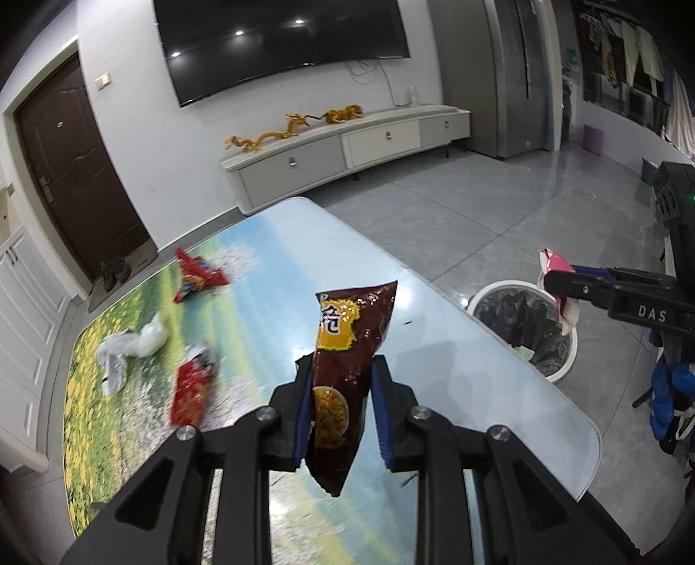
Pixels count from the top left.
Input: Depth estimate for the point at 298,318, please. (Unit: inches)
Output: 10.8 inches
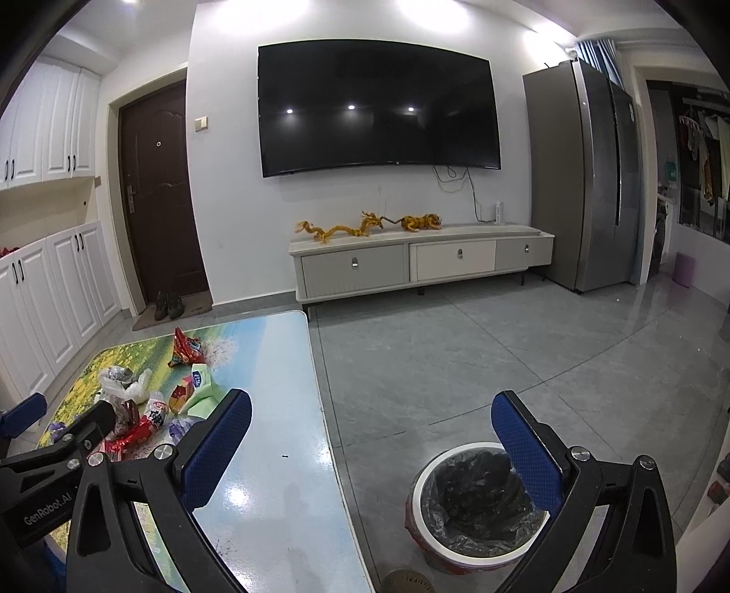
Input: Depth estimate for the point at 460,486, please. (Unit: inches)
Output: 17.3 inches
